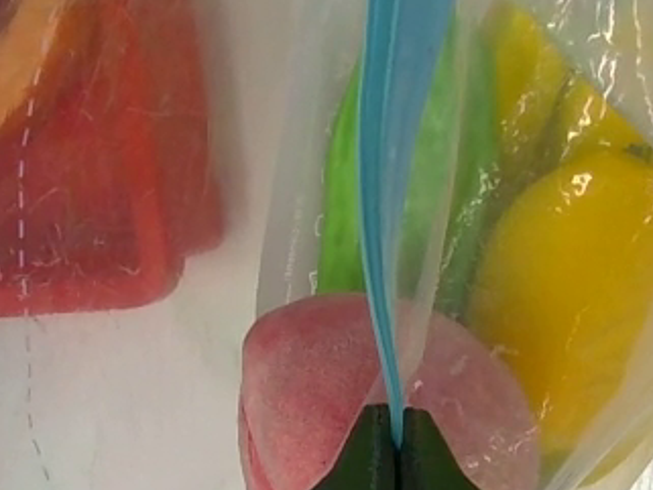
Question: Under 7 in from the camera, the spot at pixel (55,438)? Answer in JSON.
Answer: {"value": false}

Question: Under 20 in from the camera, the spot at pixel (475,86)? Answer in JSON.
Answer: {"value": true}

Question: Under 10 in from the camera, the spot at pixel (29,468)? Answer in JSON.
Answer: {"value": false}

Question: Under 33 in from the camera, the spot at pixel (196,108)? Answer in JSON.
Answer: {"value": true}

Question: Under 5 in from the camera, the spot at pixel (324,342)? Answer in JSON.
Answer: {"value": false}

